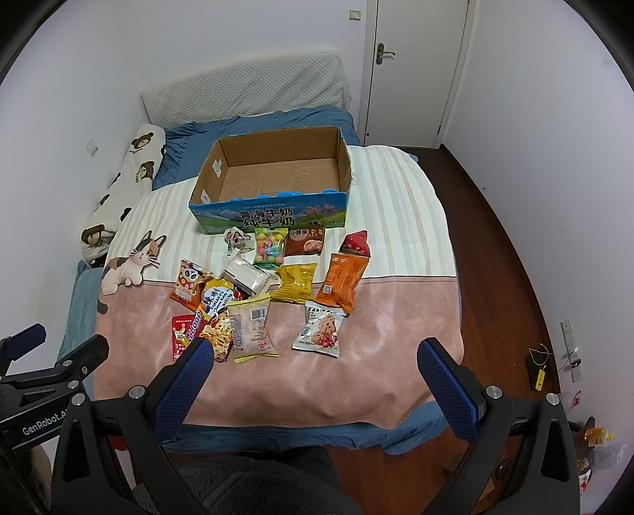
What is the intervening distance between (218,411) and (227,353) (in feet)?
0.359

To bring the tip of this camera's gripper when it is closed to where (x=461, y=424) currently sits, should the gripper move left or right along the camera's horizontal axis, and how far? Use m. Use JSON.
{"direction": "right", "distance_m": 0.052}

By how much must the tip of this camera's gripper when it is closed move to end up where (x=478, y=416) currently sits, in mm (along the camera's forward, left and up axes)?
(-75, -52, -11)

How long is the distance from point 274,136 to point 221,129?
1013 millimetres

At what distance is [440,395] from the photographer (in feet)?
0.261

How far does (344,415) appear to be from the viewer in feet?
1.127

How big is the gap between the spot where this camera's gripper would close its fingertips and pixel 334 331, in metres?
0.245

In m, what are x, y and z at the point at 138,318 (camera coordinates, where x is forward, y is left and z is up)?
(0.391, 0.346, -0.099)

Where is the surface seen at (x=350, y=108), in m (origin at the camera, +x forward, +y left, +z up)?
(1.423, -0.270, 1.122)

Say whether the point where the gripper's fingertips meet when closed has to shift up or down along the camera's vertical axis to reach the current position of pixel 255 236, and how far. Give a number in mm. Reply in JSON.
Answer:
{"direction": "up", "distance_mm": 99}

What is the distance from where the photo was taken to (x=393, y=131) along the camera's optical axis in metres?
1.623

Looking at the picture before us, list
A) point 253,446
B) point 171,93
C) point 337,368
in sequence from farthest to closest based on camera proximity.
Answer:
point 171,93 > point 253,446 > point 337,368

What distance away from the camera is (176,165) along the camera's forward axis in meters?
1.061

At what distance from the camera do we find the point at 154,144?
39.88 inches

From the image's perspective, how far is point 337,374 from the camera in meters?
0.353

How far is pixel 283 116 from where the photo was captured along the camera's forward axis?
4.090 feet

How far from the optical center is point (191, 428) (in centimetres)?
45.7

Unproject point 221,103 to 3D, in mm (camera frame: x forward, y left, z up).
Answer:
(1198, 569, 1041)

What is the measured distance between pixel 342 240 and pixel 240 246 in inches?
7.59

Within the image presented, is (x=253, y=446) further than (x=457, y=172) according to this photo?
No

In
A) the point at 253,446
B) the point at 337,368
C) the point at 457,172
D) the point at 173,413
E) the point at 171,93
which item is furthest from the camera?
the point at 457,172

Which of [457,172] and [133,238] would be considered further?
[457,172]

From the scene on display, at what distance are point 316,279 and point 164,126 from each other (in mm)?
1602

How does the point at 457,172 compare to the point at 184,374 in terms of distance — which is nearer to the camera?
the point at 184,374

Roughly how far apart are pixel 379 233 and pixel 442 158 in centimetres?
181.1

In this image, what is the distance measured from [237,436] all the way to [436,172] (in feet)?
6.457

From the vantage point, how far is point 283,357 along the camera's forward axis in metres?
0.369
